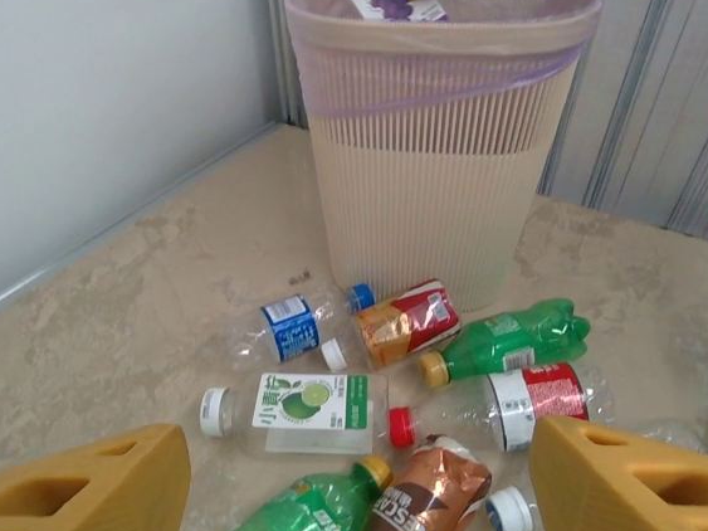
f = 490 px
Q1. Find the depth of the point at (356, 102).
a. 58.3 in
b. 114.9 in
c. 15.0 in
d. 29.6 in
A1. c

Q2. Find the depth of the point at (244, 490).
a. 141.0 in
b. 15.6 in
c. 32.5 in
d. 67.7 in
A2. b

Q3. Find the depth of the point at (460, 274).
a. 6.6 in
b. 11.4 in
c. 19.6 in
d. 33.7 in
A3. c

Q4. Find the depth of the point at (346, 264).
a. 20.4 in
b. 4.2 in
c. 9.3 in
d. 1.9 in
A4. a

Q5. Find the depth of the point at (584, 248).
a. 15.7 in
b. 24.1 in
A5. b

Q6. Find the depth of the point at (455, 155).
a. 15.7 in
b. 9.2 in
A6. a

